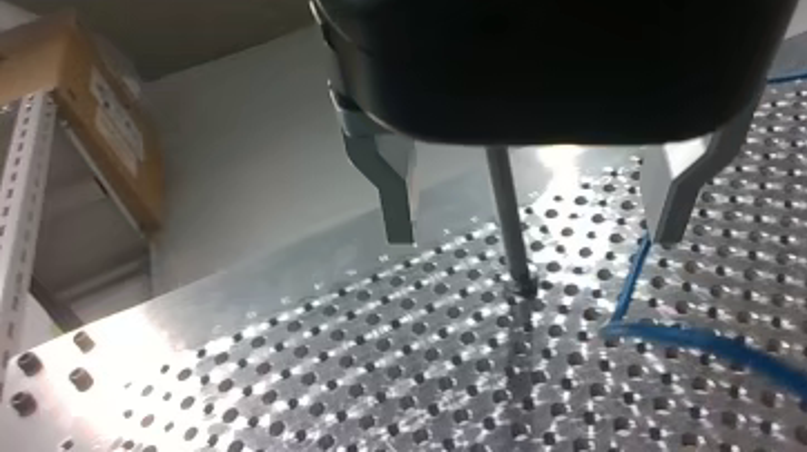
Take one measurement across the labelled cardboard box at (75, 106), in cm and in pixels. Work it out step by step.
Actual size: about 57.4 cm
Edge pixels: (14, 29), (161, 213)
Size in the image = sqrt((161 - 14)^2 + (213 - 29)^2) = 236 px
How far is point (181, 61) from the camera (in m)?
2.322
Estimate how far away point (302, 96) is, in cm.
199.6
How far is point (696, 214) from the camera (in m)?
0.380
